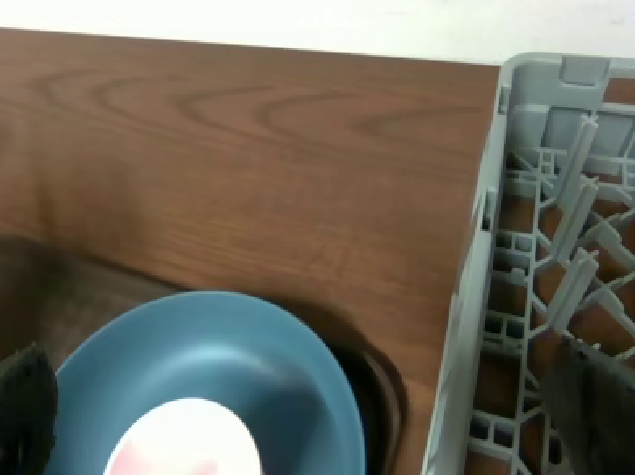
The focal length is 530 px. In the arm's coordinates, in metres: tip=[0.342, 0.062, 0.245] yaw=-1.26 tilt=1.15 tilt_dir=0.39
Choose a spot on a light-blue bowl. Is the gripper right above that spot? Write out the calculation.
Light-blue bowl: pixel (214, 346)
Where the gripper would land: below the image
Offset right in the image ≈ -0.094 m
Offset up in the image ≈ 0.120 m
Image right, in the arm's axes = (cos(yaw), sin(yaw)) = (cos(-1.26), sin(-1.26)) = (0.306, -0.952)
Image up, in the arm's axes = (-sin(yaw), cos(yaw)) = (0.952, 0.306)
Move = offset right × image right + offset up × image up = -0.094 × (0.306, -0.952) + 0.120 × (0.952, 0.306) = (0.085, 0.126) m
Target = tip + move = (0.342, 0.062) + (0.085, 0.126) = (0.427, 0.188) m
Distance to move = √(0.085² + 0.126²) = 0.152 m
Lined up (within 0.02 m)? 0.152 ≥ 0.02, so no
